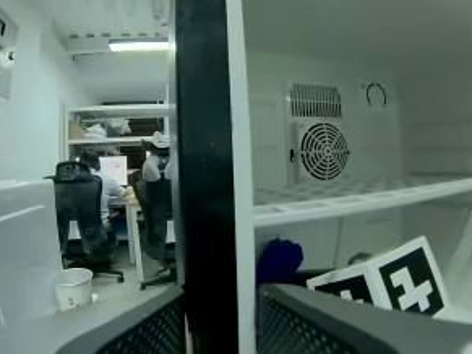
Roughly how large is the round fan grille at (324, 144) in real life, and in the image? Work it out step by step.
Physical size ≈ 7.8 cm
Edges: (324, 124), (324, 179)
Size in pixels = 179 - 124 = 55 px
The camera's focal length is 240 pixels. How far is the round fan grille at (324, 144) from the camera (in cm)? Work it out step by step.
Depth = focal length × physical size / size in pixels = 240 × 7.8 / 55 = 34.0 cm
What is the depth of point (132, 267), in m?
2.44
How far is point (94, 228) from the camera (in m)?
1.89
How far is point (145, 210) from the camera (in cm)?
167.6
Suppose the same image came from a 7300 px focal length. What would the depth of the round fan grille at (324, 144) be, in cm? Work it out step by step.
Depth = focal length × physical size / size in pixels = 7300 × 7.8 / 55 = 1035.3 cm
